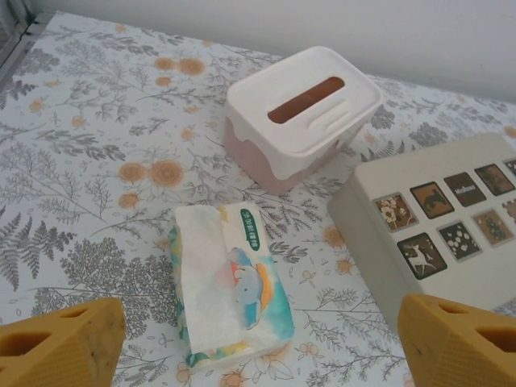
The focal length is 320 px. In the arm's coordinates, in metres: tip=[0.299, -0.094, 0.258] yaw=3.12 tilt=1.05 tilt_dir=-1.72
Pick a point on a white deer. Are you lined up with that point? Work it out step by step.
White deer: pixel (420, 260)
Where the gripper would land, going straight down: (209, 373)
Error right in the picture: about 0.189 m
Error up in the picture: about 0.091 m
Picture right, in the arm's axes = (cos(yaw), sin(yaw)) = (cos(3.12), sin(3.12)) = (-1.000, 0.022)
Picture up, in the arm's axes = (-sin(yaw), cos(yaw)) = (-0.022, -1.000)
Move = error right * picture right + error up * picture up = 0.189 * (-1.000, 0.022) + 0.091 * (-0.022, -1.000) = (-0.191, -0.087) m
Target = tip + move = (0.299, -0.094) + (-0.191, -0.087) = (0.108, -0.181) m
Length of the move = sqrt((-0.191)^2 + (-0.087)^2) = 0.210 m
Lined up (within 0.02 m)? 0.210 >= 0.02, so no
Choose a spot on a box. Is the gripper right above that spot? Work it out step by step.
Box: pixel (294, 112)
Where the gripper would land, going straight down: (209, 373)
Error right in the picture: about 0.073 m
Error up in the picture: about 0.260 m
Picture right, in the arm's axes = (cos(yaw), sin(yaw)) = (cos(3.12), sin(3.12)) = (-1.000, 0.022)
Picture up, in the arm's axes = (-sin(yaw), cos(yaw)) = (-0.022, -1.000)
Move = error right * picture right + error up * picture up = 0.073 * (-1.000, 0.022) + 0.260 * (-0.022, -1.000) = (-0.079, -0.258) m
Target = tip + move = (0.299, -0.094) + (-0.079, -0.258) = (0.220, -0.352) m
Length of the move = sqrt((-0.079)^2 + (-0.258)^2) = 0.270 m
Lined up (within 0.02 m)? 0.270 >= 0.02, so no
